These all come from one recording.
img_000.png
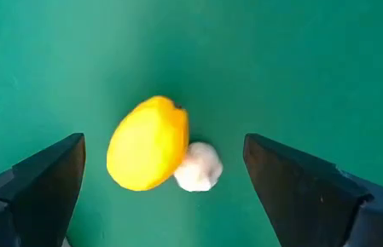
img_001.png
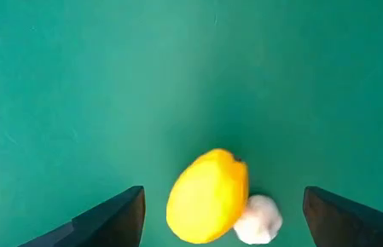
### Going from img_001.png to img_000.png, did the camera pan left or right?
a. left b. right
b. right

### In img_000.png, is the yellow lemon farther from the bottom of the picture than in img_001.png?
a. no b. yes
b. yes

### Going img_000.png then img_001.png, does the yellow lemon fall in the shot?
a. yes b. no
a. yes

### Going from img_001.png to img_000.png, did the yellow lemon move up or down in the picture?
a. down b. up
b. up

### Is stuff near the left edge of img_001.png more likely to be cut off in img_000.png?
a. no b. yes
b. yes

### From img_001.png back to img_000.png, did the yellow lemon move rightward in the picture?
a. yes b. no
b. no

